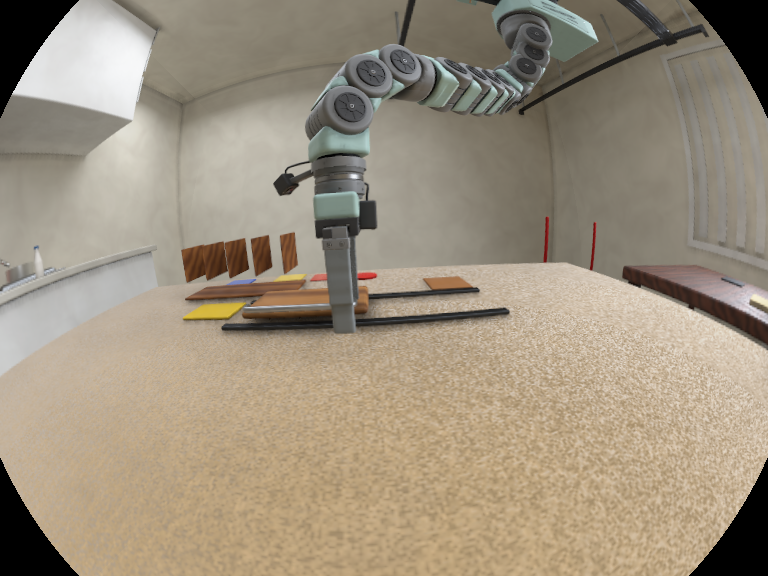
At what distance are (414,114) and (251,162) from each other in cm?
206.7

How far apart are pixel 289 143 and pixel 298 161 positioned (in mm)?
273

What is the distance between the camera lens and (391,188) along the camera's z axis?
2774 millimetres

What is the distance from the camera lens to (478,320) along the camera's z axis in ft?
1.28

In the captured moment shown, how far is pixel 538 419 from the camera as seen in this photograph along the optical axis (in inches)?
6.80

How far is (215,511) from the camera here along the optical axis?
94 millimetres

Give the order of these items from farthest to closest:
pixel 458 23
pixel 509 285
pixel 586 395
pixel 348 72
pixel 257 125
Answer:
1. pixel 257 125
2. pixel 458 23
3. pixel 509 285
4. pixel 348 72
5. pixel 586 395

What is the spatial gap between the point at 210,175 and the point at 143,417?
3.50 meters

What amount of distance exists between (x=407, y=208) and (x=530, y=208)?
171.9 cm

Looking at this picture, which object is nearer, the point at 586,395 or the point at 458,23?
the point at 586,395

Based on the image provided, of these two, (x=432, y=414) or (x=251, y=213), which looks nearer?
(x=432, y=414)

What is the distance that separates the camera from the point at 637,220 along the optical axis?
5.068 ft

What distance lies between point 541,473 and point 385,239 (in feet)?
9.52

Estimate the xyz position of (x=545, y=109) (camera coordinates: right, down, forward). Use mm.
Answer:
(2358, -2607, 2505)

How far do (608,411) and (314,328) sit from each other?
1.307 ft

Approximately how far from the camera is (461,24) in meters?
1.46

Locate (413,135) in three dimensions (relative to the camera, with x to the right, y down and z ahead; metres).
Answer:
(0.349, -1.803, 2.605)

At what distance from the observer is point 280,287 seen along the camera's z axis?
1.957 feet

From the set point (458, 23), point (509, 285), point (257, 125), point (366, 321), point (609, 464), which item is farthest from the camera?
point (257, 125)

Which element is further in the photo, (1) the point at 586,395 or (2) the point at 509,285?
(2) the point at 509,285

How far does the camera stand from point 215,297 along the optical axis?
0.55 meters

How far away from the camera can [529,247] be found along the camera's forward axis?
3067 mm

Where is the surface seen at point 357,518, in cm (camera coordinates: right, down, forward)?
(-1.6, 14.1, 10.9)
